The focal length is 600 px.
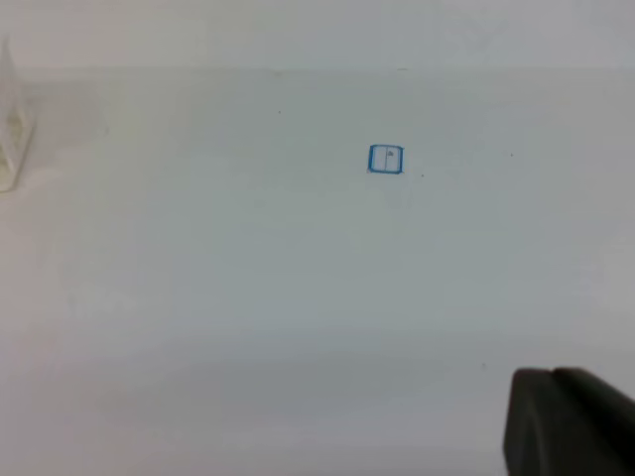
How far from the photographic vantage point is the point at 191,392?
30.1cm

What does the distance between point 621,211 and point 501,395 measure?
199mm

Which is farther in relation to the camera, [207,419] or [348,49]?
[348,49]

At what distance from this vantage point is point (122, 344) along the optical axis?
1.051 ft

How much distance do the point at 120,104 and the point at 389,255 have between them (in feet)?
0.881

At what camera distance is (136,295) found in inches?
13.65

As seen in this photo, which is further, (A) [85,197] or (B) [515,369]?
(A) [85,197]

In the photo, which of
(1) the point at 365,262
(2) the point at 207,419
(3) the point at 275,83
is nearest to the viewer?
(2) the point at 207,419

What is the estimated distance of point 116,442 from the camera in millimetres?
279

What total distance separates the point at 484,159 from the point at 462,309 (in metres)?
0.163

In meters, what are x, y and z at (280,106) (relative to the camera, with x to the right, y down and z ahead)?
(-0.022, -0.126, 0.512)

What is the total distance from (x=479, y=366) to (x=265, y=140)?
246 millimetres

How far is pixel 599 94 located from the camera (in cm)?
55.6

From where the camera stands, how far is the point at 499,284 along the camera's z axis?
1.208 ft

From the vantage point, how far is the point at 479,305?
0.354 m

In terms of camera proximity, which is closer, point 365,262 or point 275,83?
point 365,262

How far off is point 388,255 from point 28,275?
0.707ft

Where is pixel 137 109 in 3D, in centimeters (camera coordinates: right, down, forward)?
(-13.9, -12.0, 49.7)

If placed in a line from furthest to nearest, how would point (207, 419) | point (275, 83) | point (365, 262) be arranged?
point (275, 83), point (365, 262), point (207, 419)

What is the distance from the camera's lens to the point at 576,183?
450mm

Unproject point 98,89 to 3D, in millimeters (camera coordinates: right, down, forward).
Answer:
(-177, -141, 518)

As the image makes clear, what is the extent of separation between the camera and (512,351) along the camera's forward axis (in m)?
0.331

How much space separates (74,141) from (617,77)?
49.7 centimetres
